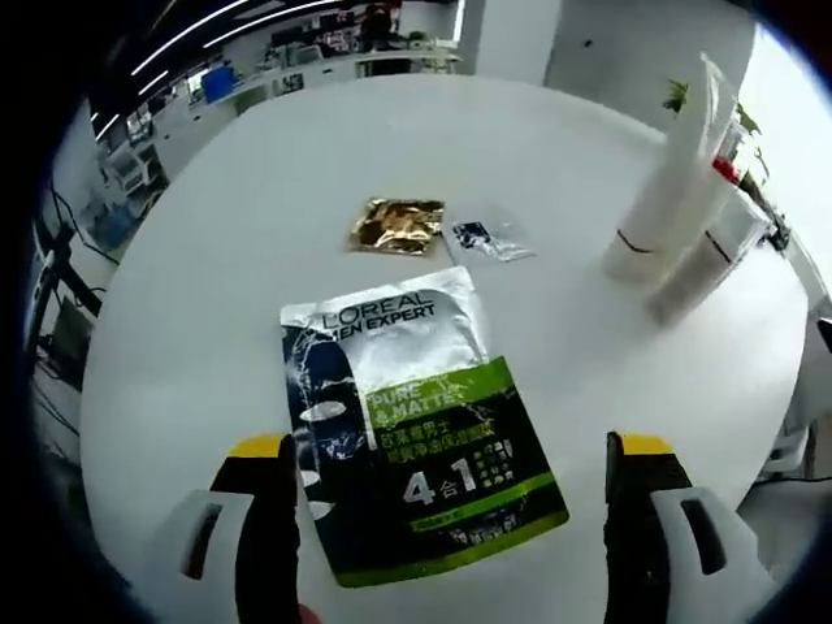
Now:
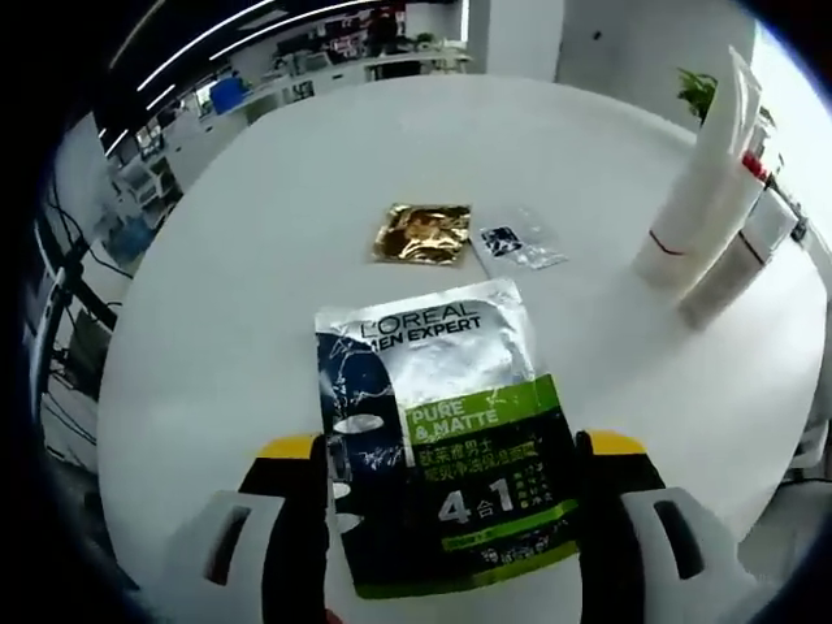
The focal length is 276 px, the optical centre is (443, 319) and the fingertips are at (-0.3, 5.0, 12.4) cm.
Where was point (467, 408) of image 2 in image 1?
[423, 391]
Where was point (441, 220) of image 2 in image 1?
[415, 213]
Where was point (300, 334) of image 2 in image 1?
[269, 325]
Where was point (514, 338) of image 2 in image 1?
[467, 324]
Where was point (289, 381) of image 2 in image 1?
[257, 371]
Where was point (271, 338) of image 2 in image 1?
[241, 330]
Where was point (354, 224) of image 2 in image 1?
[332, 216]
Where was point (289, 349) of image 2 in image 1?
[259, 339]
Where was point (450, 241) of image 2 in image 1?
[422, 233]
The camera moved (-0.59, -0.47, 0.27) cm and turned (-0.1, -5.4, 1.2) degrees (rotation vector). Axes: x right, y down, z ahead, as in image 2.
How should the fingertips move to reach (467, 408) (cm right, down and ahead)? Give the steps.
In image 1: (423, 391)
Lens distortion: too large to triangulate
Depth by eye ≈ 12.6 cm
Right of the camera = (x - centre x) · depth / focal length = (467 - 443) · 12.6 / 276 = 1.1 cm
Down from the camera = (y - centre y) · depth / focal length = (408 - 319) · 12.6 / 276 = 4.1 cm
Offset = (right, down, depth) - fingertips = (1.1, 4.1, 12.6) - (-0.3, 5.0, 12.4) = (1.4, -0.9, 0.2) cm
If I closed now, would that point be between the fingertips? yes
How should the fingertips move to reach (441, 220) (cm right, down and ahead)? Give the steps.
In image 1: (415, 213)
Lens distortion: small
Corrected for the turn = (415, 213) rotated by (0.1, 5.4, -1.2) degrees = (439, 213)
Shift in y = 213 - 220 = -7 px, too small to triangulate
Depth by eye ≈ 19.9 cm
Right of the camera ≈ -0.1 cm
Down from the camera ≈ -7.5 cm
Offset = (right, down, depth) - fingertips = (-0.1, -7.5, 19.9) - (-0.3, 5.0, 12.4) = (0.2, -12.5, 7.5) cm
If I closed now, would that point be between the fingertips? no
